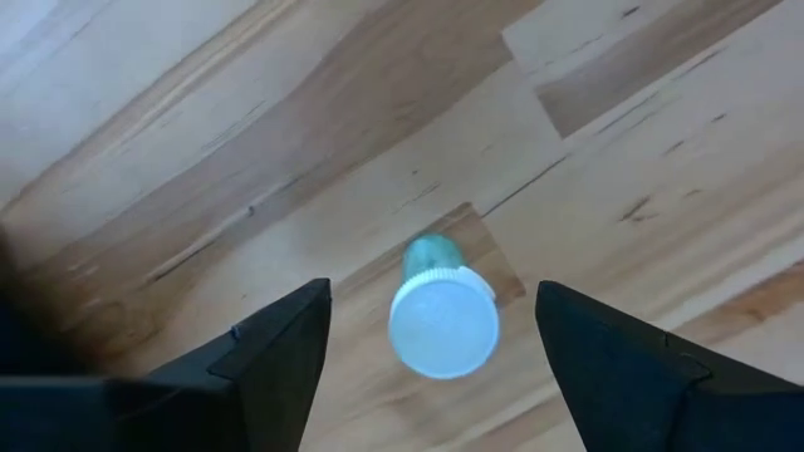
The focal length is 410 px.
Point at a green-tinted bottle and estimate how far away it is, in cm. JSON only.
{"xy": [439, 312], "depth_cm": 9.7}
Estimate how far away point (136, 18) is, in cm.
14.4
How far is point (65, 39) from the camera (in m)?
0.146
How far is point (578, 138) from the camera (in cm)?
14.8
